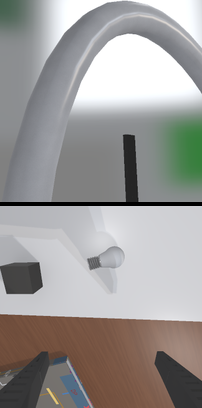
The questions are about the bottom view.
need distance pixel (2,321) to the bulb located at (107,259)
5.8 inches
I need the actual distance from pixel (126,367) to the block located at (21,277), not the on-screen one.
6.6 inches
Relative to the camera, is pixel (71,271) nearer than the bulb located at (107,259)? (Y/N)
N
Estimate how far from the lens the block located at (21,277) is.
5.3 inches
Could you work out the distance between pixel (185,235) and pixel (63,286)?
5.0 inches
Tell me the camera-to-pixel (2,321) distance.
7.2 inches
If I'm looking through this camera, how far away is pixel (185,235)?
5.6 inches
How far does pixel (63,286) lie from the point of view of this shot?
6.4 inches
